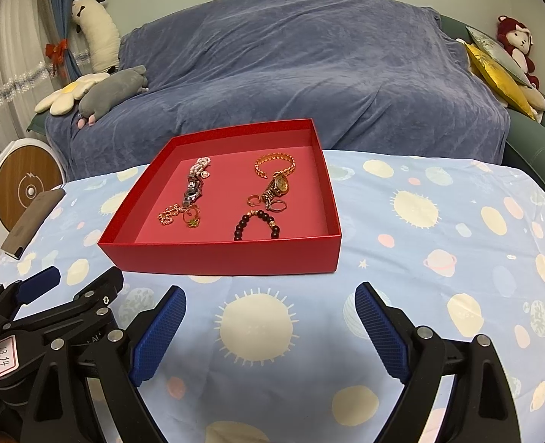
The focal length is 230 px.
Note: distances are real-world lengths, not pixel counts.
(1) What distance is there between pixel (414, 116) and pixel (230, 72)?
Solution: About 80.3 cm.
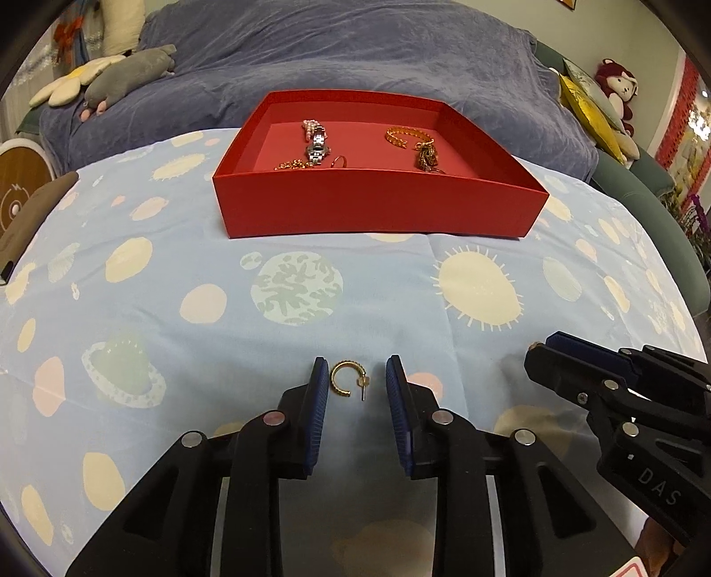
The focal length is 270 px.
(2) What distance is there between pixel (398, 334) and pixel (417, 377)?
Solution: About 2.5 cm.
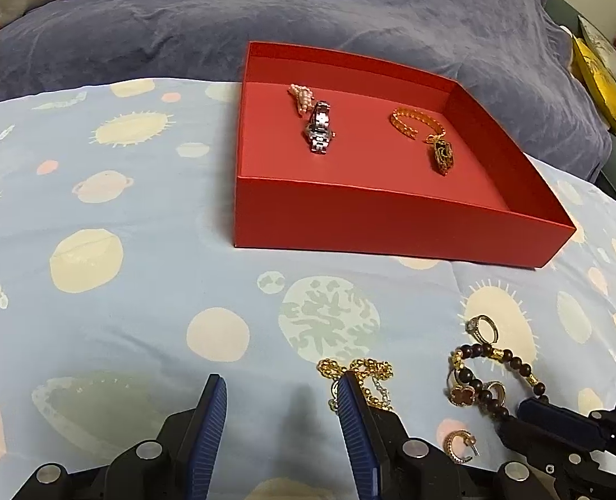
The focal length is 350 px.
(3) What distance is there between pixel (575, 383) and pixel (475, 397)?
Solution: About 10.5 cm.
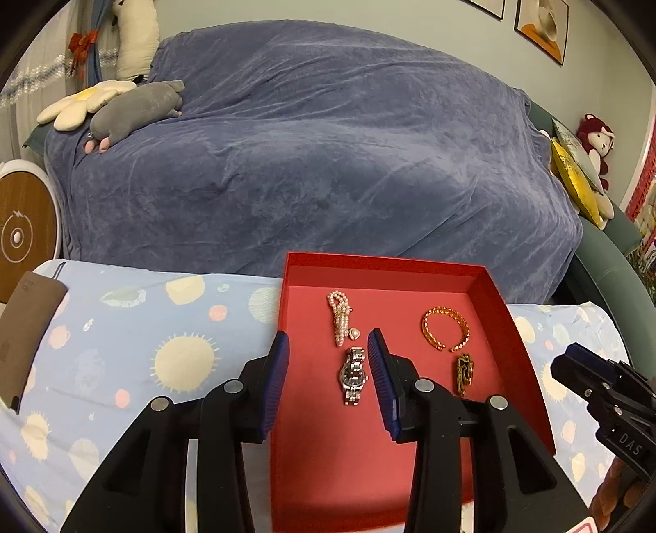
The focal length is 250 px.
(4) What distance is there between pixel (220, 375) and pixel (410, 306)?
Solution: About 21.2 cm.
